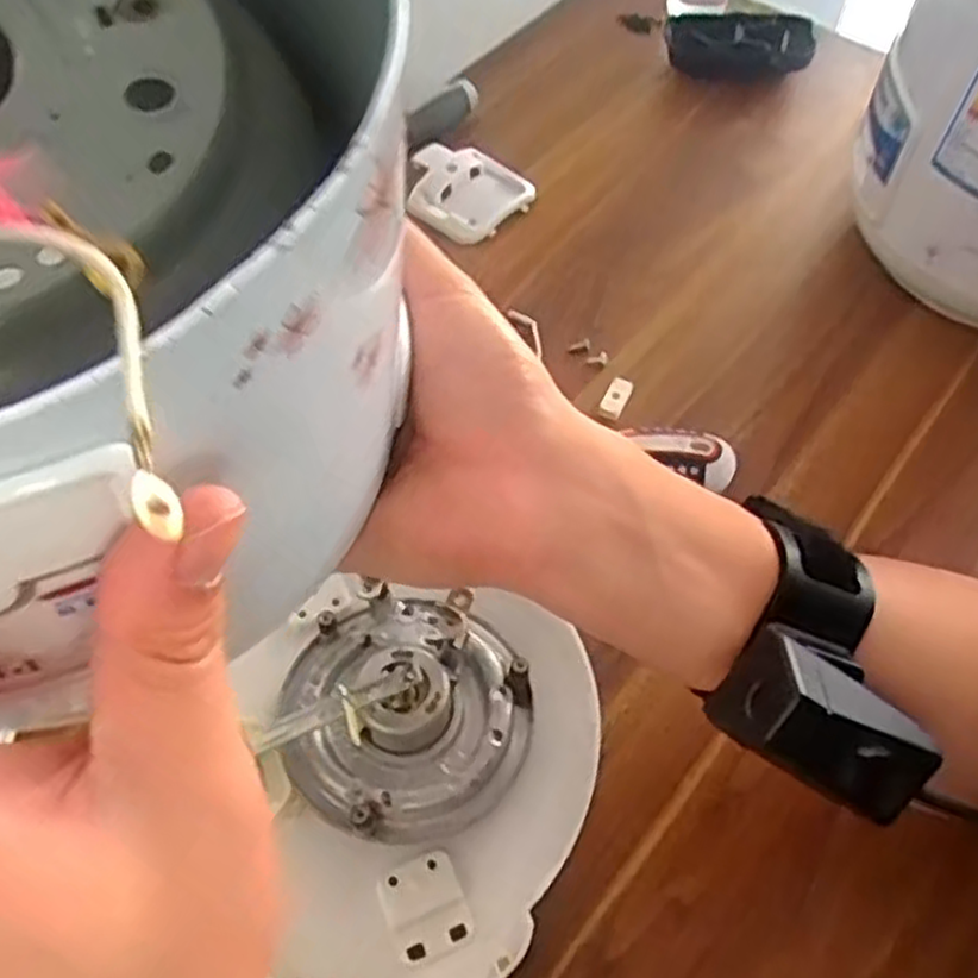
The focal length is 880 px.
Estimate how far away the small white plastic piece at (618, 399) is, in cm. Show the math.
Edges: (626, 379), (604, 418)
Physical size ≈ 2.6 cm
Apparent size = √((626 − 604)² + (418 − 379)²) = 45 px
Depth = focal length × physical size ÷ apparent size = 880 × 2.6 ÷ 45 = 50.8 cm
